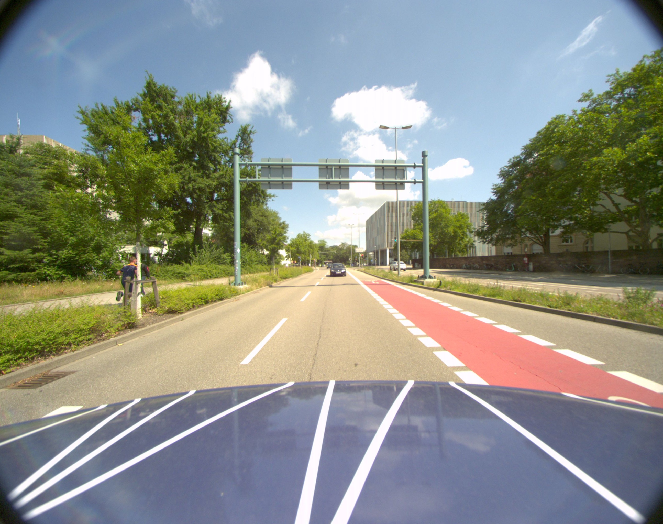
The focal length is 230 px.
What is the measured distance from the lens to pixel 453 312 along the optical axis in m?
7.17

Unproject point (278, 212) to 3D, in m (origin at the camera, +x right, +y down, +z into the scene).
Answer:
(-13.15, -12.73, 56.67)

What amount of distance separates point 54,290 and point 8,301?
206cm

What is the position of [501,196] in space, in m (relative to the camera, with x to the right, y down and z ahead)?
(21.99, -8.84, 30.39)

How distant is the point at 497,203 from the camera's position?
92.3ft

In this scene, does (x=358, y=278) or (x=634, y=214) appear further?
(x=634, y=214)

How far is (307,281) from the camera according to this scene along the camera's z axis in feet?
67.3

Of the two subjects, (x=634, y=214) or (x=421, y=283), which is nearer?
(x=421, y=283)

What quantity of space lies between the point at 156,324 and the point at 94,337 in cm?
163

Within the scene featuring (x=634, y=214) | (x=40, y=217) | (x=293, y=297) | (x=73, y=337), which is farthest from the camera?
(x=634, y=214)

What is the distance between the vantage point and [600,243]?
29.0 meters

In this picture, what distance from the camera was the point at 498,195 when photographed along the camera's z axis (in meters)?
30.2

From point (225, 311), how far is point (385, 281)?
11970 mm

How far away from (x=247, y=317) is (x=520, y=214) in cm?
3123

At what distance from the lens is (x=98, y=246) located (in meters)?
13.2

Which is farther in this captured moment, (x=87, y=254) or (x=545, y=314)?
(x=87, y=254)

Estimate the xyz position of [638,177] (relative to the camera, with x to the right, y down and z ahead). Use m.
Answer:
(20.31, -5.79, 15.46)

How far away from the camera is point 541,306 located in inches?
264

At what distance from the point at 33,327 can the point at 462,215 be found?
61076 millimetres

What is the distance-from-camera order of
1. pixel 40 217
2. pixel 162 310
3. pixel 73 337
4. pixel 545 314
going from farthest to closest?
1. pixel 40 217
2. pixel 162 310
3. pixel 545 314
4. pixel 73 337

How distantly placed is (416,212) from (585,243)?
30219 millimetres

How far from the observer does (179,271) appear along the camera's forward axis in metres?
17.4

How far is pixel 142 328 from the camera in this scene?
5.91m
